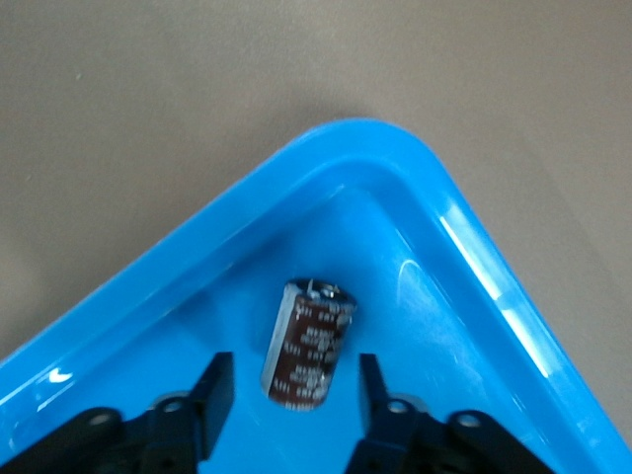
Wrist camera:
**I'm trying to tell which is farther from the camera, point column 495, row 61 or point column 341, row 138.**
point column 495, row 61

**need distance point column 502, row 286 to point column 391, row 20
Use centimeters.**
11

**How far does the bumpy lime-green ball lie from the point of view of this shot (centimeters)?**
Not in this picture

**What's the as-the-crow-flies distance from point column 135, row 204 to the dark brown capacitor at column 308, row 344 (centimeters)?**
10

